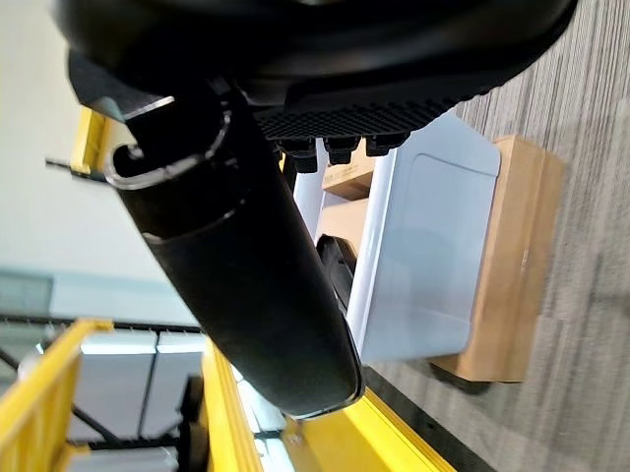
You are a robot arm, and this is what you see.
(1) Tell me the distance between the camera and the spot at (x=514, y=260).
Solution: 25.0 in
(2) Estimate the camera's range to the spot at (x=370, y=236).
Solution: 17.9 in
(3) Report the depth value at the spot at (x=535, y=99).
Solution: 31.4 in
(4) Between the spot at (x=612, y=34) and the spot at (x=303, y=130), which is further from where the shot was taken?
Solution: the spot at (x=612, y=34)
(5) What is the depth value of the spot at (x=281, y=348)?
Solution: 2.7 in
(6) what's the real distance the spot at (x=514, y=260) to the spot at (x=535, y=99)
Solution: 19.0 in
